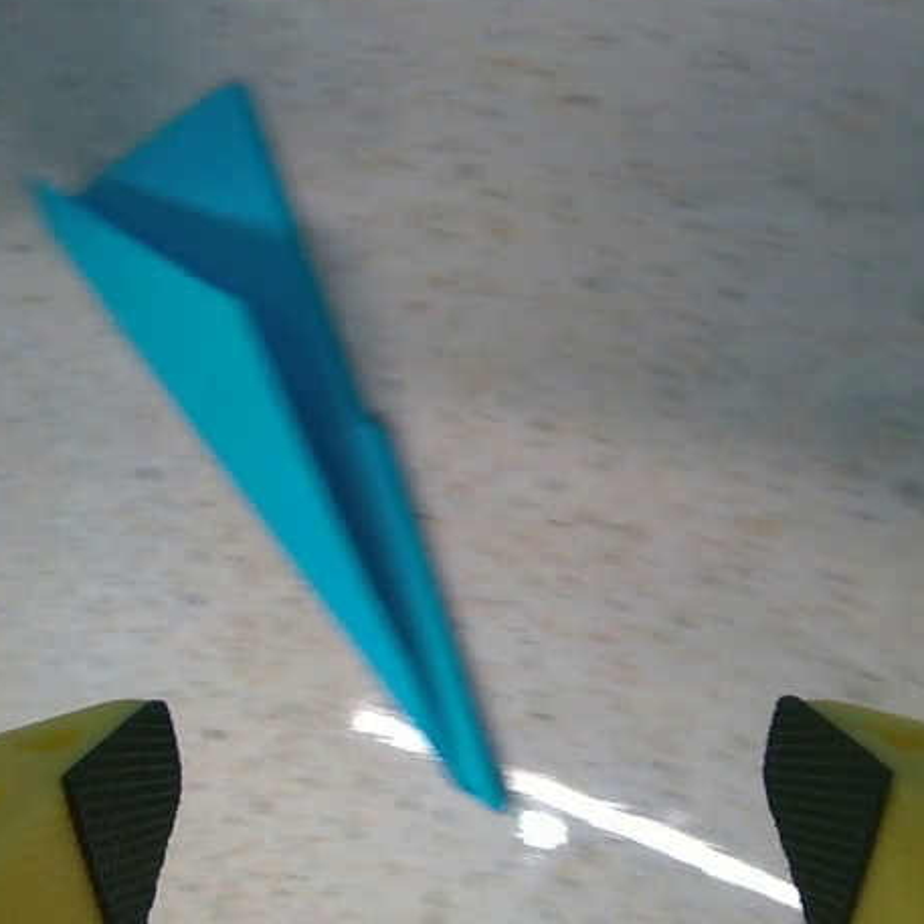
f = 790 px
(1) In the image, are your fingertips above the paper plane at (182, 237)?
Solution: No.
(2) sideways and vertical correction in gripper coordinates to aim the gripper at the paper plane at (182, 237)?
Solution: Left 7.7 centimeters and up 2.9 centimeters.
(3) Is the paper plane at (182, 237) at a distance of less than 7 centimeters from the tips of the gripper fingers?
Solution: No.
